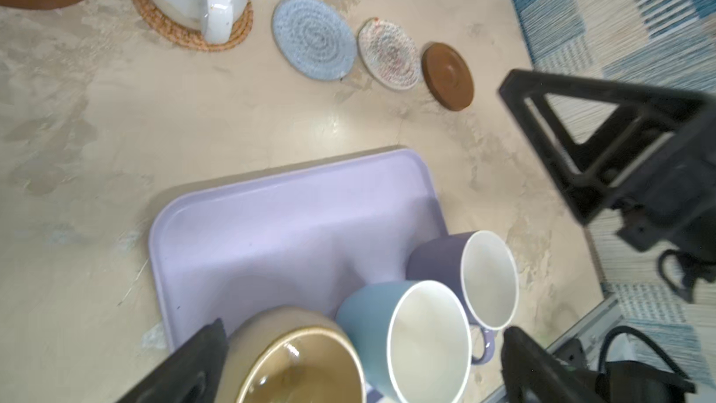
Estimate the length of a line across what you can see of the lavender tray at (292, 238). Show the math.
Actual size ≈ 31.0 cm
Edges: (154, 277), (442, 217)
Apparent size = √((442 - 154)² + (277 - 217)²) = 294 px
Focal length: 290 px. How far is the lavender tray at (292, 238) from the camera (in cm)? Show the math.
Distance from the camera = focal length · actual size / apparent size = 290 · 31.0 / 294 = 30.6 cm
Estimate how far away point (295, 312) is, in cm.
20.6
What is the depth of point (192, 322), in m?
0.227
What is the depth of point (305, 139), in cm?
32.0
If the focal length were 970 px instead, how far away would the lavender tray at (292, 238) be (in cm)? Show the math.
Distance from the camera = focal length · actual size / apparent size = 970 · 31.0 / 294 = 102.3 cm
